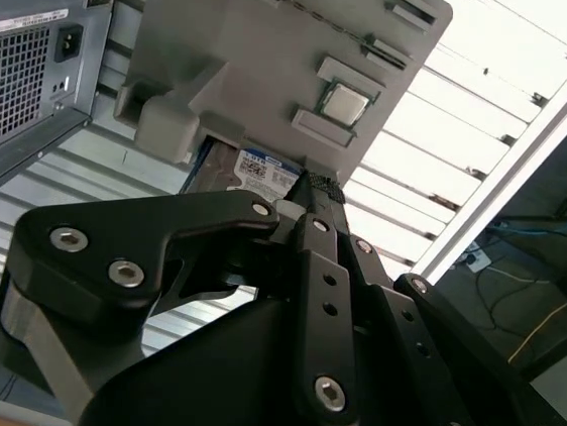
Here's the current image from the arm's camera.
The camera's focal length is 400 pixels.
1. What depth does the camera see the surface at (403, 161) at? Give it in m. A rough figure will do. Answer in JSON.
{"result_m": 0.38}
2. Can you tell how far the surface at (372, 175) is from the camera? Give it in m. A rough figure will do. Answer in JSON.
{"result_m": 0.39}
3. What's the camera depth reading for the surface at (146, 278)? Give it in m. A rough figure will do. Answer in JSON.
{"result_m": 0.08}
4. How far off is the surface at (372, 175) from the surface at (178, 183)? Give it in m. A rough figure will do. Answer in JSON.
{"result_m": 0.19}
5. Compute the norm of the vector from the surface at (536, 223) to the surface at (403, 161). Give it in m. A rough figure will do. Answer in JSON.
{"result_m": 1.13}
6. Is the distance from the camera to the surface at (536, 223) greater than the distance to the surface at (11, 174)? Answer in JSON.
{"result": true}
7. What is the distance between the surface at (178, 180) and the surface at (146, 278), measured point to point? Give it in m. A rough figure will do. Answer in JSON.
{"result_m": 0.34}
